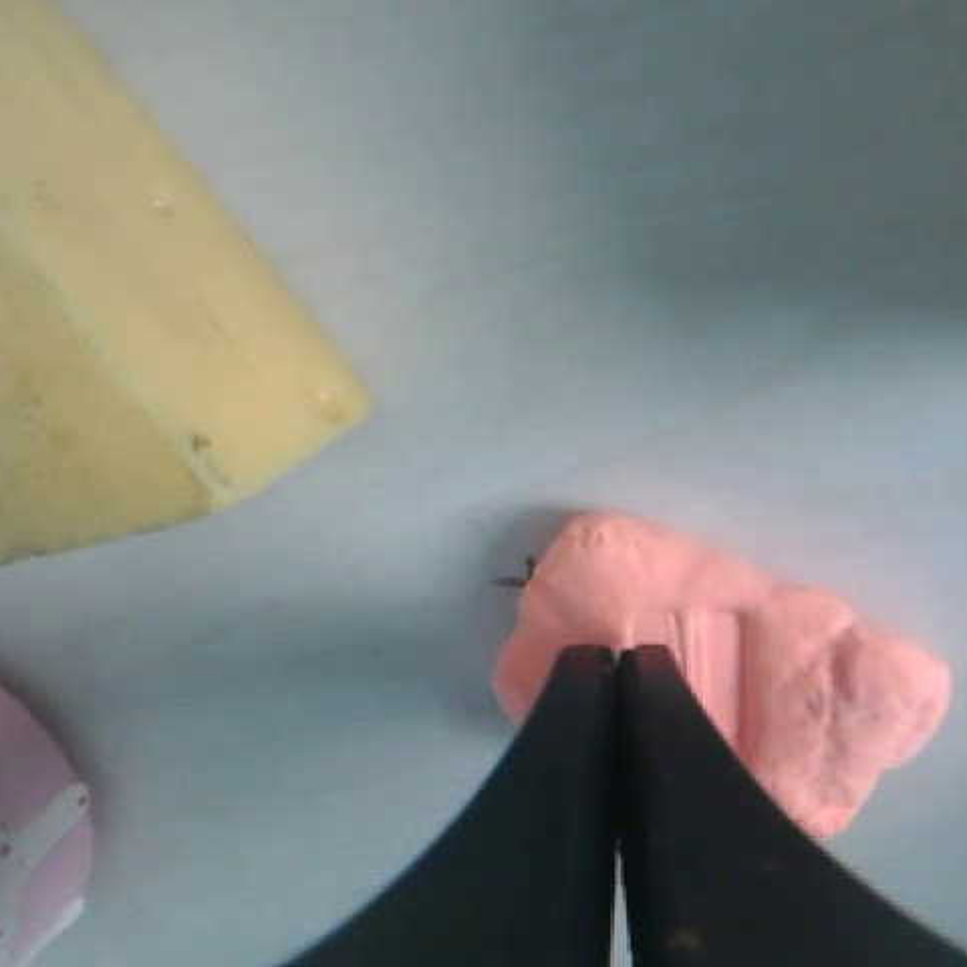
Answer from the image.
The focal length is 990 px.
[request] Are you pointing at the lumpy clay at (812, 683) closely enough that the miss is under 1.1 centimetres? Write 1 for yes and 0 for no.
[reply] 0
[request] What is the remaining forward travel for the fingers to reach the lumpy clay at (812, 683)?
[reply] Estimated 0.009 metres.
